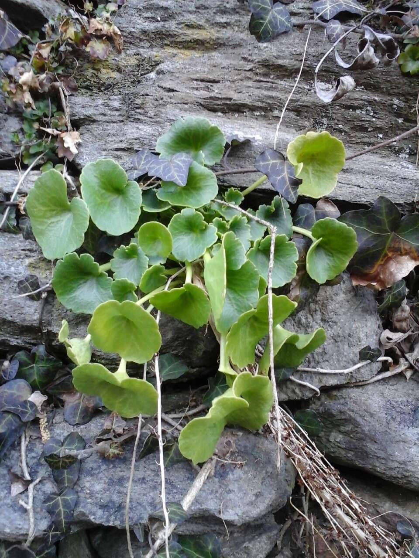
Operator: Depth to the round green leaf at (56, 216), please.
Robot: About 32.8 cm.
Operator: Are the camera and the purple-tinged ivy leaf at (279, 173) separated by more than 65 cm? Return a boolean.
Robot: False
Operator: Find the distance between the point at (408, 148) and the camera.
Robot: About 40.2 cm.
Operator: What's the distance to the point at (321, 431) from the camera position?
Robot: About 35.6 cm.
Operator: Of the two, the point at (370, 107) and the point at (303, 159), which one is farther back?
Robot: The point at (370, 107).
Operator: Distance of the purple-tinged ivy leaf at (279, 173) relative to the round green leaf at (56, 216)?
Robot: About 13.7 cm.
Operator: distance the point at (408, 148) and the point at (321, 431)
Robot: About 21.1 cm.
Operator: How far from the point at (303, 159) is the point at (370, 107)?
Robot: About 10.6 cm.
